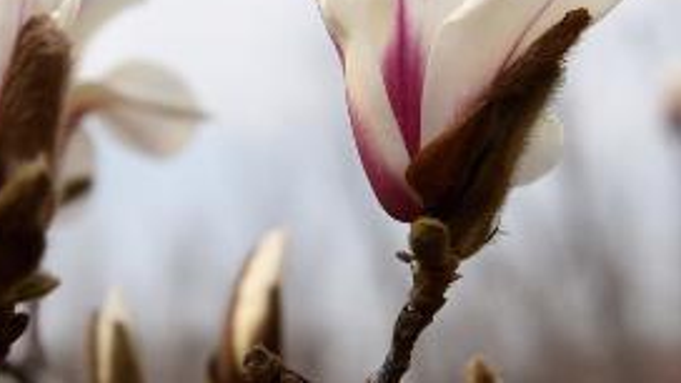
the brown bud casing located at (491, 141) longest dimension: 4.0 centimeters
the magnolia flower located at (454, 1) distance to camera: 47.5 centimeters
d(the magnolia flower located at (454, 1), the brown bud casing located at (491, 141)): 2.5 centimeters
